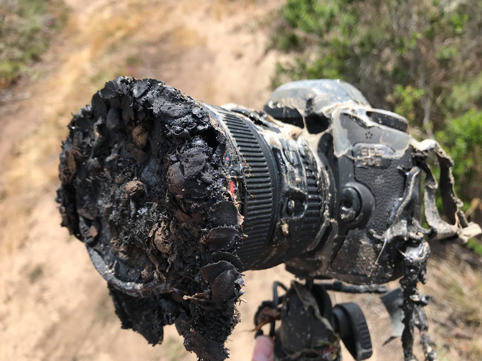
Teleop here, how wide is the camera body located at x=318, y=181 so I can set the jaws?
0.134 meters
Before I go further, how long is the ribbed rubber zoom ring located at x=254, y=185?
0.070 meters
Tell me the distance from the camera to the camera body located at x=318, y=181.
0.284 meters
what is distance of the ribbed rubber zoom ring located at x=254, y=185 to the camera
0.234 meters
